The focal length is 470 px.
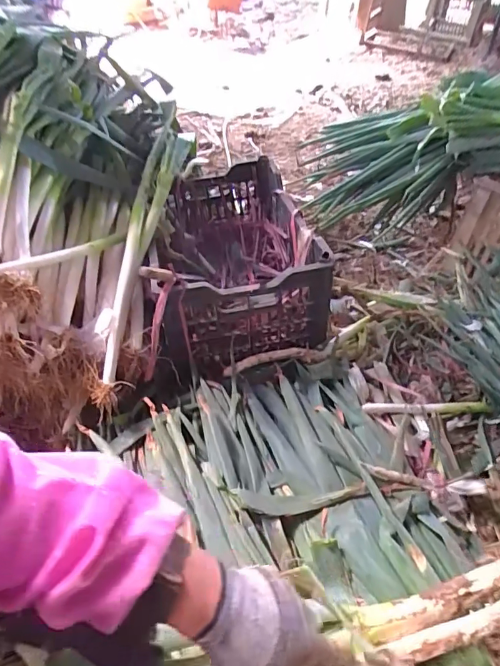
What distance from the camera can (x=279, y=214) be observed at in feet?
4.11

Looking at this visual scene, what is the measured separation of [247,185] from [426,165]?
1.474ft

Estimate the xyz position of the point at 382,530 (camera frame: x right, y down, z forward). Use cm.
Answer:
(18.6, 27.9, 66.3)

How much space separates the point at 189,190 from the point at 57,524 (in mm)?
1002

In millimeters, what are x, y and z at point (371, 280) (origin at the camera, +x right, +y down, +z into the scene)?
(321, -139, 1243)

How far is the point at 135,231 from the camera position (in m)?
0.91

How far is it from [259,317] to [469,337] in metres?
0.44

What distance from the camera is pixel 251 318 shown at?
0.91m

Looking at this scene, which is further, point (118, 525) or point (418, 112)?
point (418, 112)

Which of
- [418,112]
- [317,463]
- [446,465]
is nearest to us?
[317,463]

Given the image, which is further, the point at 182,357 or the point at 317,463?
the point at 182,357

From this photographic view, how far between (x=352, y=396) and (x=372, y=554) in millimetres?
310

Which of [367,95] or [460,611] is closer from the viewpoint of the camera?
[460,611]

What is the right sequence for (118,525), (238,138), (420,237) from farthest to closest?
(238,138), (420,237), (118,525)

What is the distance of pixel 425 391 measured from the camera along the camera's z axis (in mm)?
926

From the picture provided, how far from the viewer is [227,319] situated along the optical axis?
90.9 cm

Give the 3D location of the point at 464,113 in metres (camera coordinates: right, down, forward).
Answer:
(0.487, -0.499, 1.069)

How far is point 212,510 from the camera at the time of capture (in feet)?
2.10

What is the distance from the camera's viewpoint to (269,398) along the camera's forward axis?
2.872 feet

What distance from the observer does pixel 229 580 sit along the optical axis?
36.3cm

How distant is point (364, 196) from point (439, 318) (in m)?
0.46

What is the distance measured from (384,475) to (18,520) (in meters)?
0.58

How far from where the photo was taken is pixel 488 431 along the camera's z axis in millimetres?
943
